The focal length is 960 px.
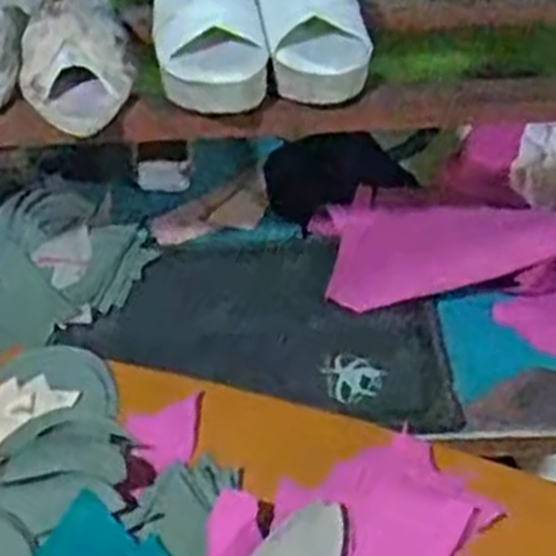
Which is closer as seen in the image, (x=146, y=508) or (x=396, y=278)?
(x=146, y=508)

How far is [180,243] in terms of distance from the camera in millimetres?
1063

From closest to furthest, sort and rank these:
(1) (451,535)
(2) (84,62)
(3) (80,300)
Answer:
(1) (451,535)
(2) (84,62)
(3) (80,300)

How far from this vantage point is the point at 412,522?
0.648 meters

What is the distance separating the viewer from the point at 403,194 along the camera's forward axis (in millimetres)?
1152

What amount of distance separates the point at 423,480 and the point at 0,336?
1.494ft

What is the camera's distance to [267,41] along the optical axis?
77.7 centimetres

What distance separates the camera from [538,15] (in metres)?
0.882

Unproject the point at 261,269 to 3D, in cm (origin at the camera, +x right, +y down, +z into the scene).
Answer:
(-1.8, -0.9, 102.1)

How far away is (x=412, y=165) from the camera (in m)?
1.135

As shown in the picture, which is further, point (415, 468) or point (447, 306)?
point (447, 306)

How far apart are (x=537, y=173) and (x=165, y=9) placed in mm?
503

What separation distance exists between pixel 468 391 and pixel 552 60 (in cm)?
36.8

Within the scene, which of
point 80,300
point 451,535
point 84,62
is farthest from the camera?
point 80,300

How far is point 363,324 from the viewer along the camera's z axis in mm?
972

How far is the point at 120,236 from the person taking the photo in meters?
1.044

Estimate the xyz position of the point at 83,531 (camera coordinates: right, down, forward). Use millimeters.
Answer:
(-130, 169, 634)

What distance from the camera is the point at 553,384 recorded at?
891 mm

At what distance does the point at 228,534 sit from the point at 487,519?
17.4 cm

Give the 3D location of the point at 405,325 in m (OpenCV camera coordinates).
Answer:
(0.126, 0.048, 0.956)

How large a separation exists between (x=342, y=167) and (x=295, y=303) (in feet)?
0.772

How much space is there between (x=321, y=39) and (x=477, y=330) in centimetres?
34.2

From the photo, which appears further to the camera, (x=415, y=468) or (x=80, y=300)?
(x=80, y=300)
